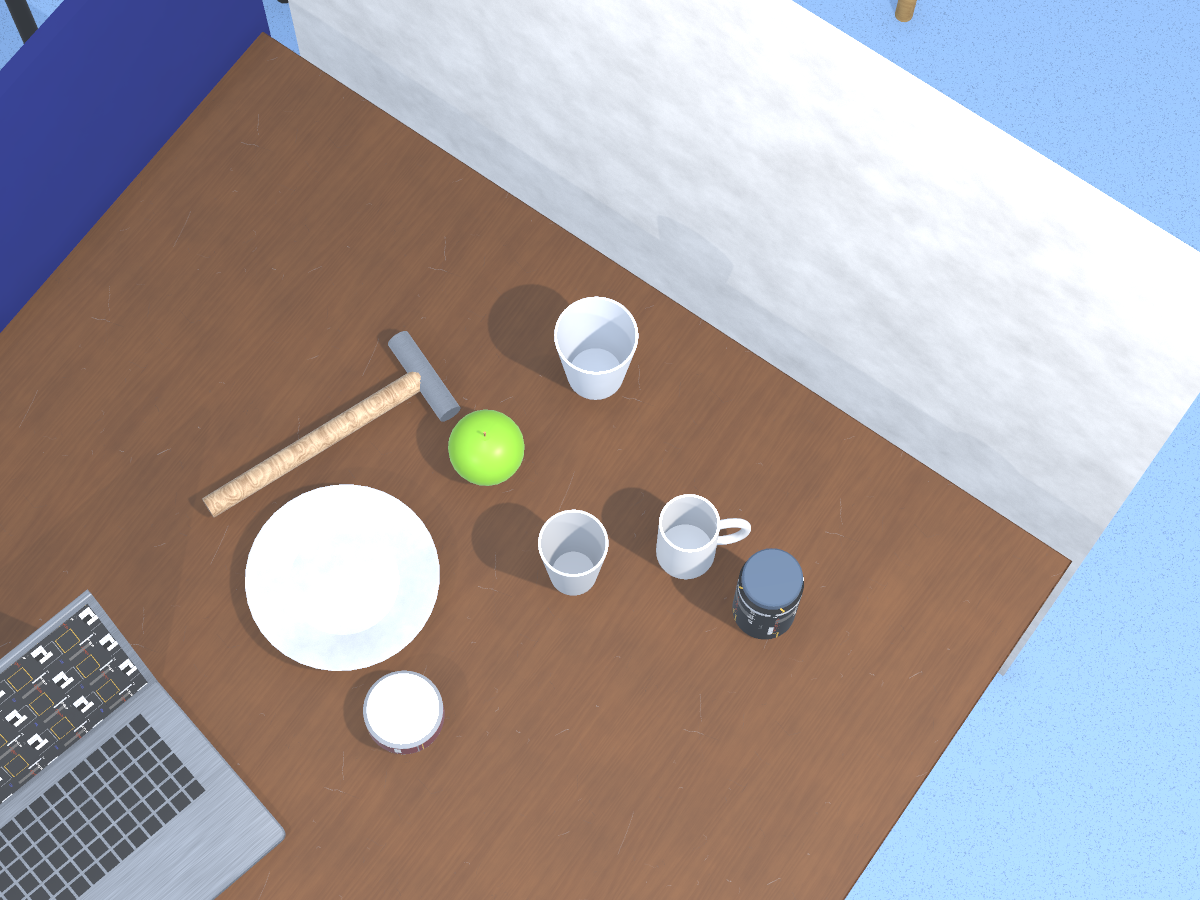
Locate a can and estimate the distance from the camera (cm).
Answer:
(403, 712), 248.2 cm

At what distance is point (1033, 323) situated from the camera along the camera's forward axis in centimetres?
233.1

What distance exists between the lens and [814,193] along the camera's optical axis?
2.397 m

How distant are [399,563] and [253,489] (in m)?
0.182

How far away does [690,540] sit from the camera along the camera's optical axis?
101.68 inches

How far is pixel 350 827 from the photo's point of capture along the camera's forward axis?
2.476 metres

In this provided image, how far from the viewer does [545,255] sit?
106.38 inches

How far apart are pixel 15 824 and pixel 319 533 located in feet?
1.460

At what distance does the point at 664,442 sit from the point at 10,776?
2.597ft

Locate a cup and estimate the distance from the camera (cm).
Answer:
[596,345], 265.3 cm

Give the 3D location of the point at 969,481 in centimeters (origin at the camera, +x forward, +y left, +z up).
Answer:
(276.5, -43.6, -3.7)

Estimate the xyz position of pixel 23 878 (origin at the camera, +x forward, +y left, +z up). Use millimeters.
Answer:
(2441, 600, -446)

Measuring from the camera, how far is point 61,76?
2.440 m

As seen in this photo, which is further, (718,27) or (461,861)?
(461,861)

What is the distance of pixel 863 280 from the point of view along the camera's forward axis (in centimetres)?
249.4

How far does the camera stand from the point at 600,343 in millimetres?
2649

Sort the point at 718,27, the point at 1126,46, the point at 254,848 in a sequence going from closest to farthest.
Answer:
the point at 718,27, the point at 254,848, the point at 1126,46

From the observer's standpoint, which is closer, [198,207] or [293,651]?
[293,651]

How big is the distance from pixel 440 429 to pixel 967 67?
4.375 feet
